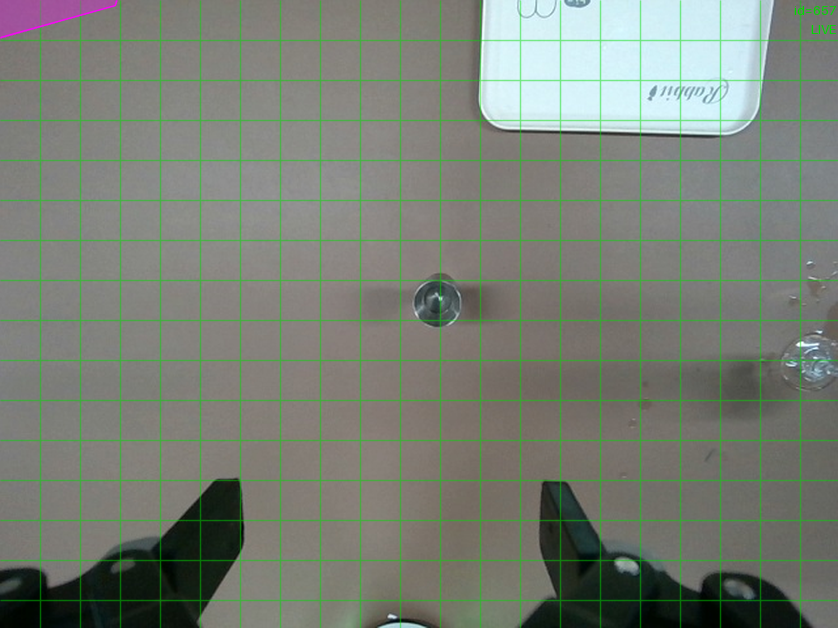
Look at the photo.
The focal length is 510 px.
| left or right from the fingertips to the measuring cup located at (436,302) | right |
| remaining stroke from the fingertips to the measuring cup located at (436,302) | 13.7 inches |
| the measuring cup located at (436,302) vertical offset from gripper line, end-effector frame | up: 1.9 inches |
